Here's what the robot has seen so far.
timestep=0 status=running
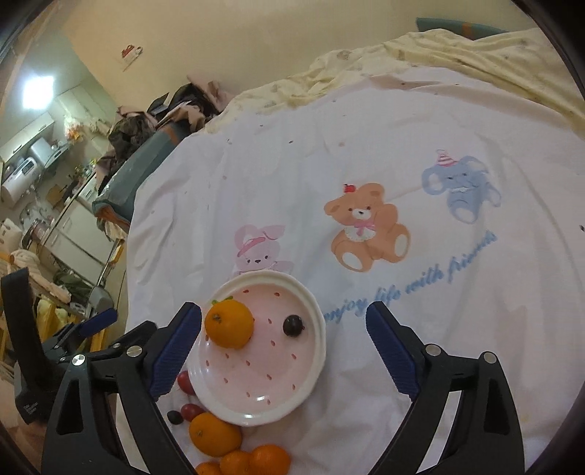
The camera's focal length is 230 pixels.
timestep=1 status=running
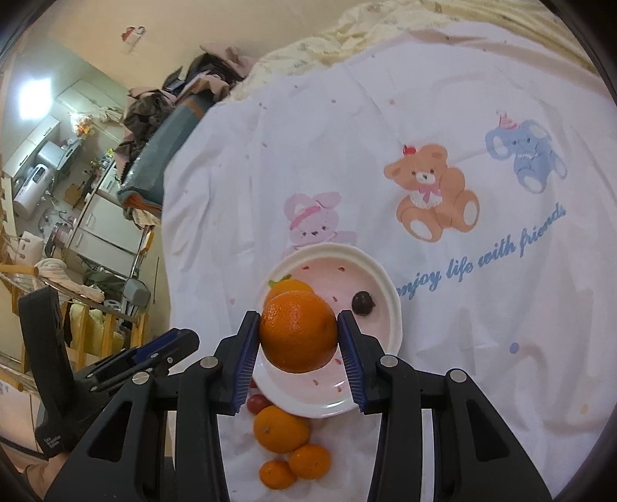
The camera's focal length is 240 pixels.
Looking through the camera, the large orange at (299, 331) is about 10 centimeters away.
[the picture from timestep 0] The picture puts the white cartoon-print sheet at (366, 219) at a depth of 29 centimeters.
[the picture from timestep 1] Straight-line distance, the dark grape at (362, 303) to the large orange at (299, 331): 15 centimeters.
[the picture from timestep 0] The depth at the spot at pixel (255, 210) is 41 centimeters.
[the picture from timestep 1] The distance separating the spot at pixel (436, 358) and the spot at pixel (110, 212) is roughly 286 centimeters.
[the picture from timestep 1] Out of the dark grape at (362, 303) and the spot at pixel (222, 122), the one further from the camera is the spot at pixel (222, 122).
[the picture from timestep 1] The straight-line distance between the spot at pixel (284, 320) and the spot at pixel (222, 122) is 67 centimeters.
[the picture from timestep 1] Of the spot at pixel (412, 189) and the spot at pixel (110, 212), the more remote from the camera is the spot at pixel (110, 212).
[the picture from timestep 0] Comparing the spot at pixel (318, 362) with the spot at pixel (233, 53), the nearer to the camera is the spot at pixel (318, 362).
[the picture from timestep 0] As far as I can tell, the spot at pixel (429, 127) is 32 centimeters from the camera.
